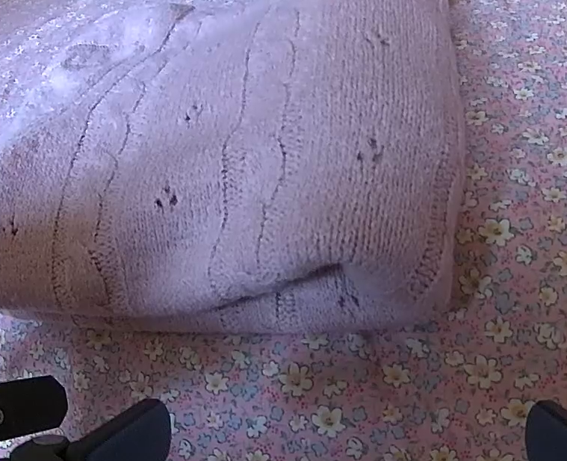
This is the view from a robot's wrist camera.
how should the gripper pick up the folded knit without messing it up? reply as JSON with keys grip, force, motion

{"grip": "take the whole folded stack near an edge, not just the top layer", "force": "gentle, so the yarn doesn't snag or stretch", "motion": "lift slowly and keep it level so the folds hold"}

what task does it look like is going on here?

Probably folding or handling clothing

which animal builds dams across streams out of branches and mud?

The beaver

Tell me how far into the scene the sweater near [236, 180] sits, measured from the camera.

about 19.2 centimeters

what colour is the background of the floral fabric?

The floral fabric has a pink background.

